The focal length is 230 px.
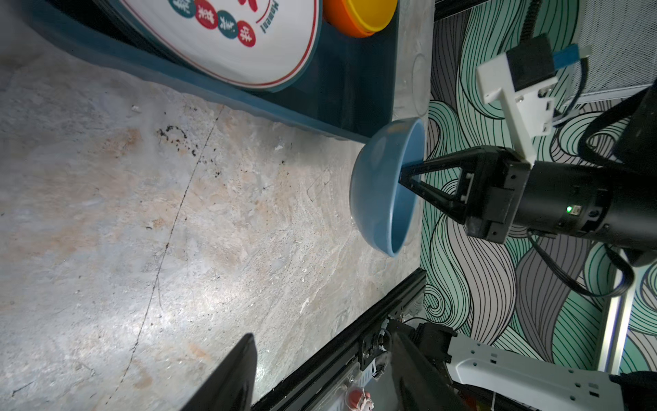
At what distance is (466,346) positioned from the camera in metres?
0.407

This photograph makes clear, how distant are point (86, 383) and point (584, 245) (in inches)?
33.78

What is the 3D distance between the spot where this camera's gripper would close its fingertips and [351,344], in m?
0.390

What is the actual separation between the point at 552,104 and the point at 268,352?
1.208 ft

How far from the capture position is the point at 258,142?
0.823 ft

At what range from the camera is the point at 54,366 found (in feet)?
0.494

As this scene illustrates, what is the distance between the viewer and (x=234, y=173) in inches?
9.16

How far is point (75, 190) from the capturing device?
0.151 metres

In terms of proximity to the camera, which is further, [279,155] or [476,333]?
[476,333]

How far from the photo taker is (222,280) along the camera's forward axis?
9.18 inches

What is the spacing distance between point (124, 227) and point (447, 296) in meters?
0.814

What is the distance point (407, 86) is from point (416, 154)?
13.94 inches

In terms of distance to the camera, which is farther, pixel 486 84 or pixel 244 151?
pixel 244 151

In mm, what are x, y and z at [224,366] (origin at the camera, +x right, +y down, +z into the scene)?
(-31, 46, 73)

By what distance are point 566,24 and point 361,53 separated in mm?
547

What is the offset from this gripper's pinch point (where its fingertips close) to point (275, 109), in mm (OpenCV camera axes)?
(-36, -124, 83)

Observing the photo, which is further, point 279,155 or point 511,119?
point 279,155

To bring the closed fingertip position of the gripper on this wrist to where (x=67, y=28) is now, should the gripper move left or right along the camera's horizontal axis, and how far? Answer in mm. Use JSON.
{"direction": "left", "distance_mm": 106}

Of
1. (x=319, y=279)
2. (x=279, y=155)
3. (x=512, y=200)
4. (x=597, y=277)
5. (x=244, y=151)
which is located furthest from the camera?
(x=597, y=277)

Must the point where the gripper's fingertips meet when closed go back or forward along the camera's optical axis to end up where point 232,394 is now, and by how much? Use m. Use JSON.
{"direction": "back", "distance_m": 0.026}

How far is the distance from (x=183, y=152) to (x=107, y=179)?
5.5 centimetres

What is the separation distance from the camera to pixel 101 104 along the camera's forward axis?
157 millimetres

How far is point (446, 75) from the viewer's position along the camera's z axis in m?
0.679

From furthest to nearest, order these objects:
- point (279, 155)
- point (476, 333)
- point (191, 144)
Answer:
point (476, 333) → point (279, 155) → point (191, 144)

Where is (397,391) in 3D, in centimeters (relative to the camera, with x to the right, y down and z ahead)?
(2.8, 6.3, 8.7)

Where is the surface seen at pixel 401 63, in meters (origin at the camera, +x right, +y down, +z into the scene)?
(0.165, -0.294, 0.491)

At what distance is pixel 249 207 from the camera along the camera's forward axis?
9.82 inches
